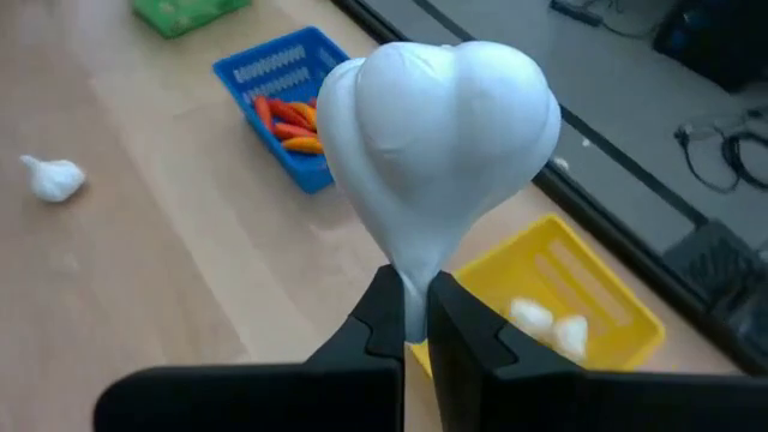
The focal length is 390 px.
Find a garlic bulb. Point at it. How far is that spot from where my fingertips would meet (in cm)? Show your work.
Where the fingertips would meet: pixel (423, 284), depth ≈ 10.9 cm
Garlic bulb: pixel (438, 133), depth ≈ 9.2 cm
Forward = object depth − fingertip depth = 9.2 − 10.9 = -1.7 cm
Right of the fingertips ≈ 0.2 cm
Down from the fingertips ≈ -3.8 cm
Straight-line distance = √(forward² + right² + down²) = √((-1.7)² + 0.2² + (-3.8)²) = 4.2 cm
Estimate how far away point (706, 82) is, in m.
1.84
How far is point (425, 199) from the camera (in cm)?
9.9
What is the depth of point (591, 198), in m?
0.36
